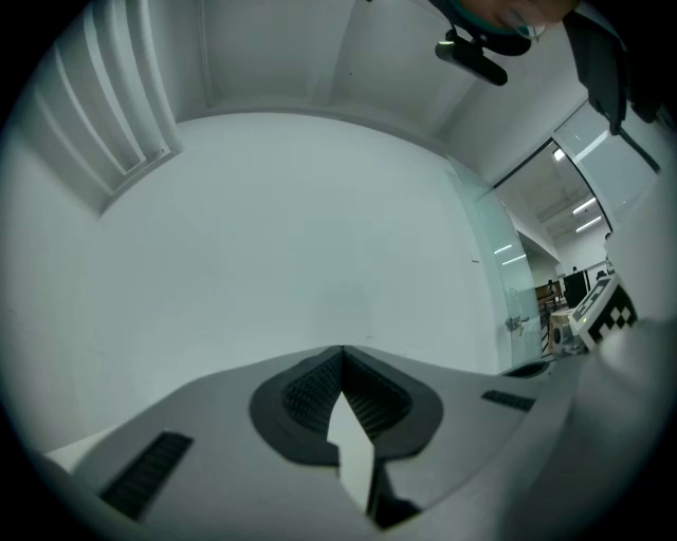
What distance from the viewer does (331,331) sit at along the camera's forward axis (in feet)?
1.53

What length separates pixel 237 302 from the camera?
0.42 meters

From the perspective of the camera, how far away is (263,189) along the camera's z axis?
547 mm

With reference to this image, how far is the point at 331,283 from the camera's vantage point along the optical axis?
51.0 cm

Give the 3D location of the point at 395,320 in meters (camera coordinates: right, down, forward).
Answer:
(0.195, 0.177, 0.522)

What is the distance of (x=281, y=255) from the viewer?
49.7 cm

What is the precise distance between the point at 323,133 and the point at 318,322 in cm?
96.7

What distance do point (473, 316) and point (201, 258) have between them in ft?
3.71

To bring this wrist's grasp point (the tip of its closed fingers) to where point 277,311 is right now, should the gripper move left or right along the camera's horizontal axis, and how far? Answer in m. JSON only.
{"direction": "left", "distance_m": 0.189}

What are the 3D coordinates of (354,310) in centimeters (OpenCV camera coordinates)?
(5.2, 13.0, 50.3)

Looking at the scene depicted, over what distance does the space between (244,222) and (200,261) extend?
0.648ft

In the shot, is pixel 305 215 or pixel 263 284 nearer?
pixel 263 284

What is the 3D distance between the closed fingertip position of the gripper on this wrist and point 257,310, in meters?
0.41

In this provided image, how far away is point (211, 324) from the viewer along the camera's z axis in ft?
1.24

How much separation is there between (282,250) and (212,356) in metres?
0.39

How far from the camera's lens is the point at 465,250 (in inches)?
28.40

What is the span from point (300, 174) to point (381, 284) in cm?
55.5

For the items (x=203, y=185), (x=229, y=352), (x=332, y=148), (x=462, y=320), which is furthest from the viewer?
(x=332, y=148)

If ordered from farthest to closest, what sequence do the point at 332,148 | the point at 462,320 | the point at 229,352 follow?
the point at 332,148
the point at 462,320
the point at 229,352

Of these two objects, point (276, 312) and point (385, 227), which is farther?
point (385, 227)

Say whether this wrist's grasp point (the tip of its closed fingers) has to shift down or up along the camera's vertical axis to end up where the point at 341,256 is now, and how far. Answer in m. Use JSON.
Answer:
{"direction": "up", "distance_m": 0.101}

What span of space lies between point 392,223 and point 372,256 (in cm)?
19.3

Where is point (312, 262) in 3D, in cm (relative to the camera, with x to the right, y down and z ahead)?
(-8.6, -2.4, 51.4)

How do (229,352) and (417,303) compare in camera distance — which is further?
(417,303)

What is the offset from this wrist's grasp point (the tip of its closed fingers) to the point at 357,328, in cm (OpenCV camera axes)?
(5.0, 13.2, 37.7)

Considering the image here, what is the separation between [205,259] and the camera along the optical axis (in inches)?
16.72

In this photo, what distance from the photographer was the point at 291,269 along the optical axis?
491 mm
